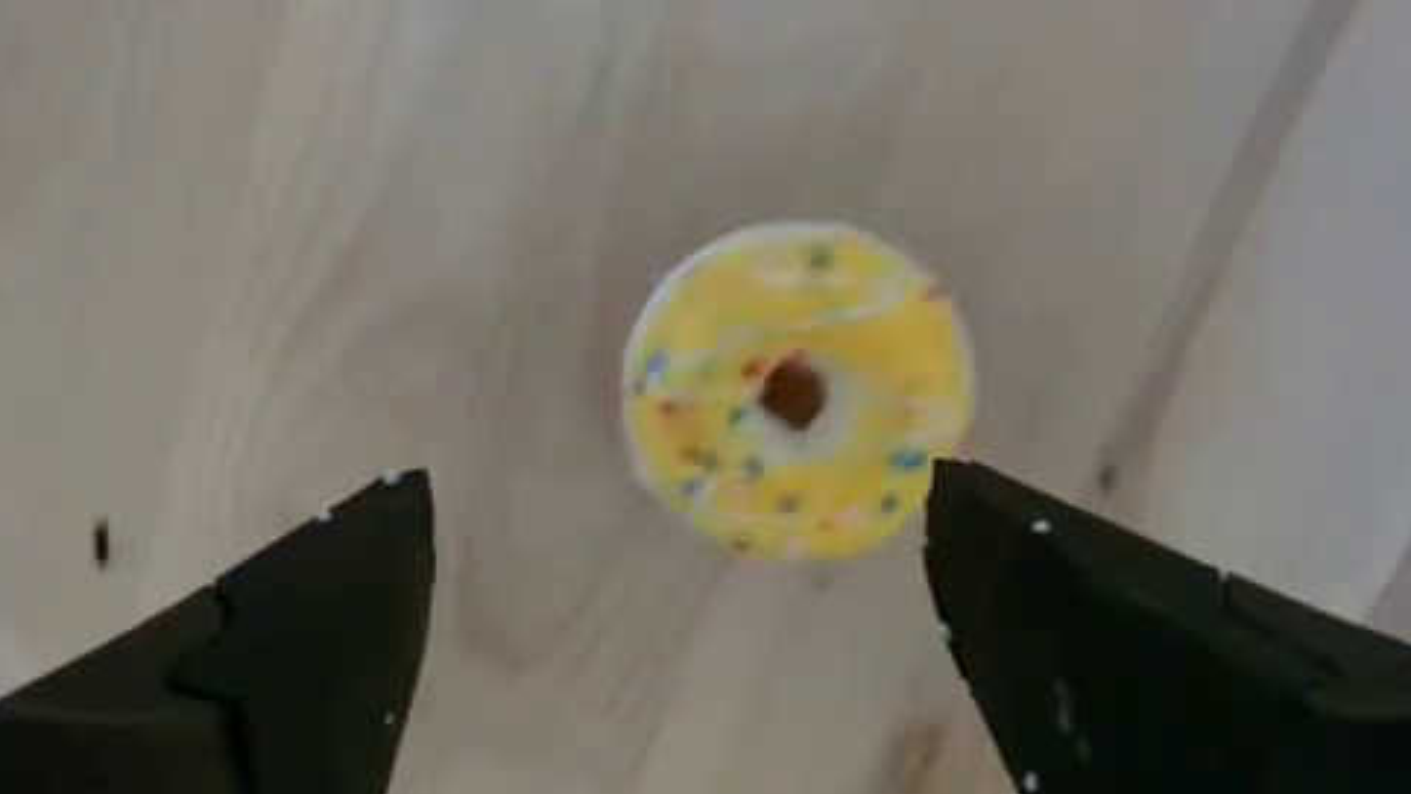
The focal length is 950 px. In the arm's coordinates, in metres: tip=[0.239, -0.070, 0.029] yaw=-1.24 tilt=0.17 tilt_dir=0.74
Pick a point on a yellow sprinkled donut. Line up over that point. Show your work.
Yellow sprinkled donut: pixel (800, 355)
Where the gripper would land: (668, 421)
Offset right in the picture ≈ 0.018 m
Offset up in the picture ≈ 0.010 m
Picture right, in the arm's axes = (cos(yaw), sin(yaw)) = (cos(-1.24), sin(-1.24)) = (0.325, -0.946)
Picture up, in the arm's axes = (-sin(yaw), cos(yaw)) = (0.946, 0.325)
Move = offset right × picture right + offset up × picture up = 0.018 × (0.325, -0.946) + 0.010 × (0.946, 0.325) = (0.015, -0.014) m
New position = tip + move = (0.239, -0.070) + (0.015, -0.014) = (0.254, -0.084) m
Distance to move = √(0.015² + (-0.014)²) = 0.021 m
Lined up before moving (within 0.02 m)? 0.021 ≥ 0.02, so no
